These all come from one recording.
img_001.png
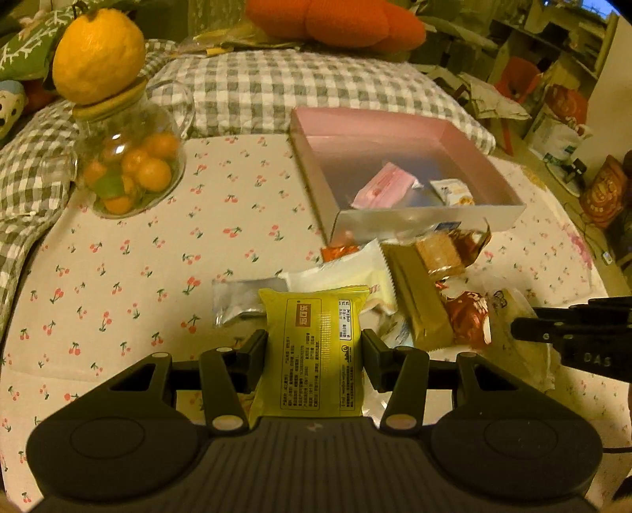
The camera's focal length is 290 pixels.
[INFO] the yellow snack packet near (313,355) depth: 13 cm
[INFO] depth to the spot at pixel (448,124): 39 cm
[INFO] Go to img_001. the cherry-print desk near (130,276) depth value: 23 cm
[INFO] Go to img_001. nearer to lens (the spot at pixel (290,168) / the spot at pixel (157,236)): the spot at pixel (157,236)
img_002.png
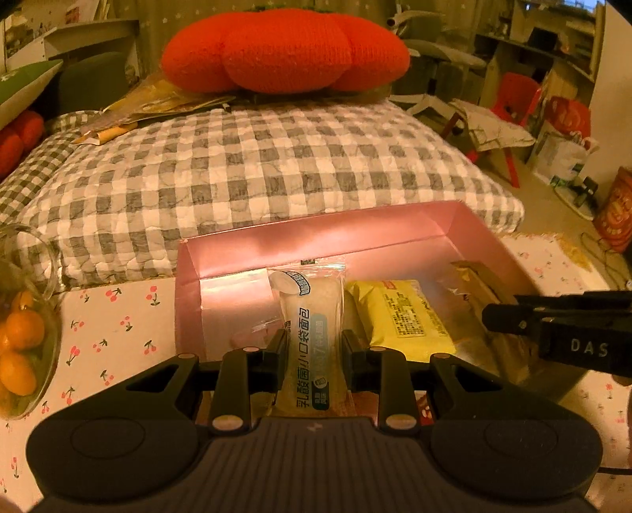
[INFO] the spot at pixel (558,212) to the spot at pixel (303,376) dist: 142 cm
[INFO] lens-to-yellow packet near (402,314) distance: 17 cm
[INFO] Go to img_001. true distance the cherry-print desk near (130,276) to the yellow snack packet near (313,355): 19 cm
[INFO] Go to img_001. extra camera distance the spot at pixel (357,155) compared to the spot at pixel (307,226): 8 cm
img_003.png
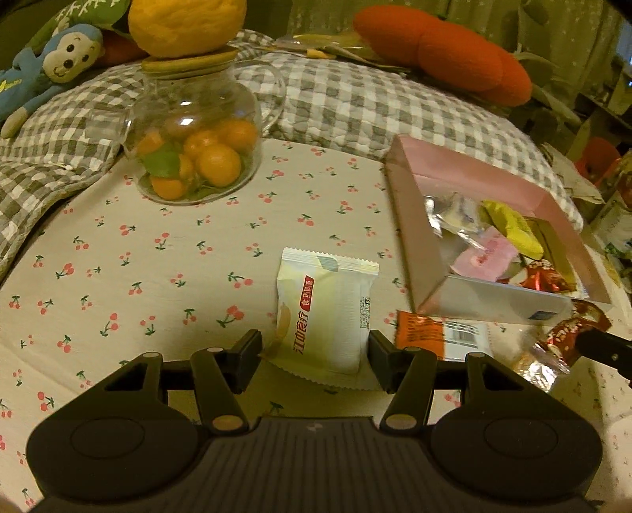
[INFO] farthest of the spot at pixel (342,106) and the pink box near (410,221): the spot at pixel (342,106)
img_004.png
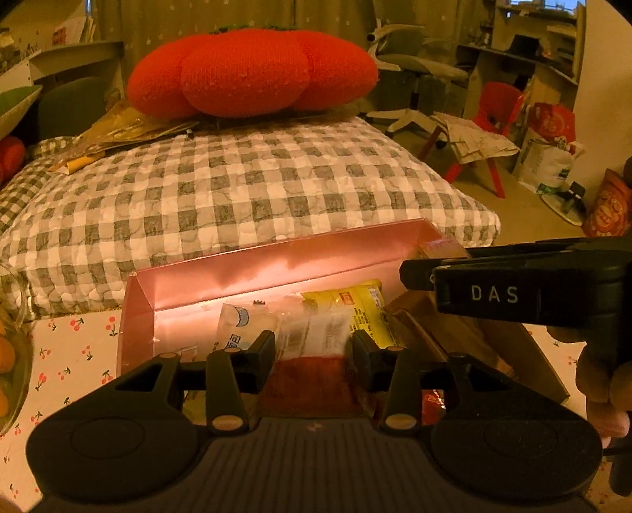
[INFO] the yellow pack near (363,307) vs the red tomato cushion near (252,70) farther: the red tomato cushion
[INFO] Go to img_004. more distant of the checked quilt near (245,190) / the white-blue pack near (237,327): the checked quilt
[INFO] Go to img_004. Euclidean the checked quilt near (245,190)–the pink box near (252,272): 7 cm
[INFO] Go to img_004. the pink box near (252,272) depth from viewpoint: 23 cm
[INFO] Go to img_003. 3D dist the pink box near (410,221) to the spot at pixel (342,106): 17 cm
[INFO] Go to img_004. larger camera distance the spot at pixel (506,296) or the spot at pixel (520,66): the spot at pixel (520,66)
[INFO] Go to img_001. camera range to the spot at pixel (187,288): 23 cm
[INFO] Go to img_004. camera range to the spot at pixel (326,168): 26 cm
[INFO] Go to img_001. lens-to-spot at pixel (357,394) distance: 13 cm
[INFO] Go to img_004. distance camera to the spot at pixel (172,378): 8 cm
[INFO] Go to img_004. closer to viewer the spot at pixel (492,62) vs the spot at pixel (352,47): the spot at pixel (352,47)
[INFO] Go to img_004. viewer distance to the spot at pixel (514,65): 117 cm
